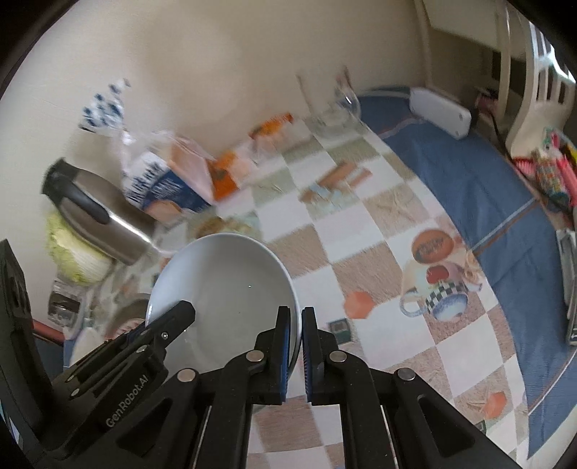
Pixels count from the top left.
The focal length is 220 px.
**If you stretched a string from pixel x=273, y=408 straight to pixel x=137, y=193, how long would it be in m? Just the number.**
0.357

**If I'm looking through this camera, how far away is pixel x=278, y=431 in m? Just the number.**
0.174

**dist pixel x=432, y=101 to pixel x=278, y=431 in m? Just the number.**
0.510

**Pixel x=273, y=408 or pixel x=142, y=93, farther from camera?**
pixel x=142, y=93

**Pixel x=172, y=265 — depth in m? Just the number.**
0.147

